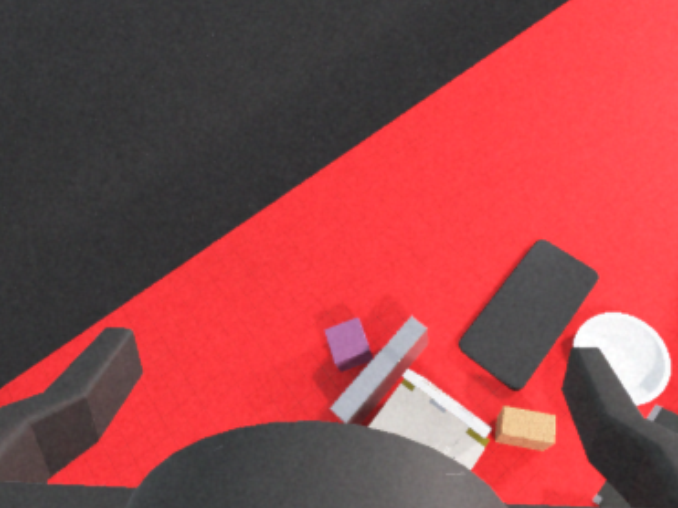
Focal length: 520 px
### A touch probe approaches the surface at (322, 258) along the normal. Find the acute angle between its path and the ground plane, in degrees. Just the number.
90

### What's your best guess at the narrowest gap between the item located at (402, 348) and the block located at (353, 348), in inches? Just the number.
0.5

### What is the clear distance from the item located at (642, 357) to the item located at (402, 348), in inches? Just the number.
5.5

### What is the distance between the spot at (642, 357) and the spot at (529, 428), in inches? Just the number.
6.1

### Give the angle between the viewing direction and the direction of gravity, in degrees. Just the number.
28

